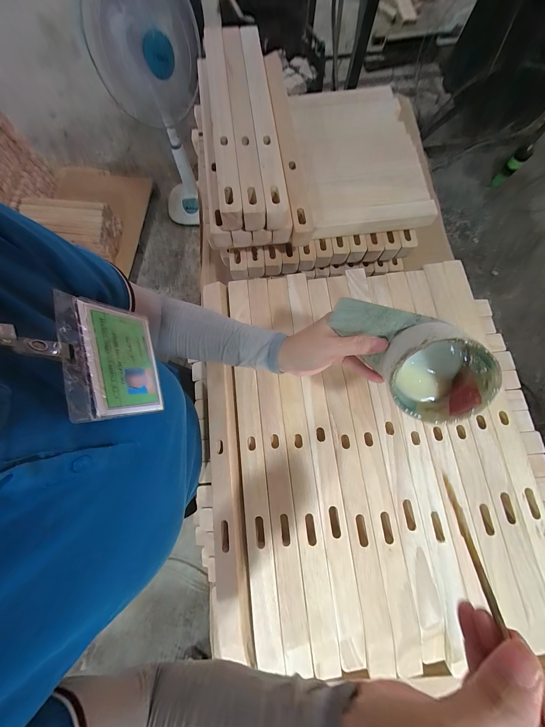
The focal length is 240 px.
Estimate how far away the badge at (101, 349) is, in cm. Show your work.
Edges: (59, 290), (79, 423)
True size ≈ 11.3 cm
Size in the image = sqrt((79 - 59)^2 + (423 - 290)^2) = 134 px
Depth = focal length * true size / size in the image = 240 * 11.3 / 134 = 20.2 cm
